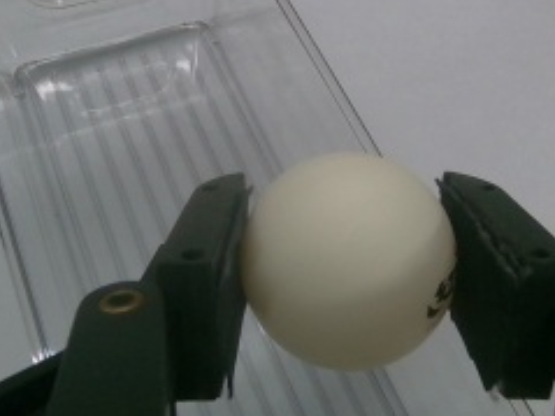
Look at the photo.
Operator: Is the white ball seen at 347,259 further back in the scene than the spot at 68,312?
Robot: No.
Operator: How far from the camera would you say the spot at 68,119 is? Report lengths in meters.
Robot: It's about 0.22 m away.
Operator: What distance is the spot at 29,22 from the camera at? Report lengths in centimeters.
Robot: I'd estimate 21 cm.
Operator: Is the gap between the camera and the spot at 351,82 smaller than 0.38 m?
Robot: Yes.
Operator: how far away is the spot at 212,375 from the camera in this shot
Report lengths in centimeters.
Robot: 8 cm or so.
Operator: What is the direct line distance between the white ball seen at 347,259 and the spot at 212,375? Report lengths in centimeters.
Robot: Roughly 3 cm.
